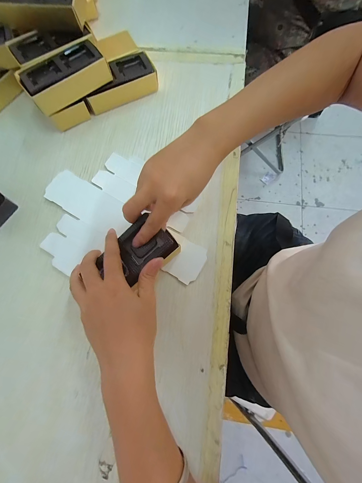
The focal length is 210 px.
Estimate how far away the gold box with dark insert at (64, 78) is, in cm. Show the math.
Opposite edges: (30, 96), (103, 57)
True span ≈ 11.8 cm
Apparent span = √((103 − 30)² + (96 − 57)²) = 83 px
Depth = focal length × true span / apparent span = 210 × 11.8 / 83 = 29.9 cm
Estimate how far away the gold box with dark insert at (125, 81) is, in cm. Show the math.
Opposite edges: (85, 99), (156, 72)
True span ≈ 12.3 cm
Apparent span = √((156 − 85)² + (99 − 72)²) = 76 px
Depth = focal length × true span / apparent span = 210 × 12.3 / 76 = 34.0 cm
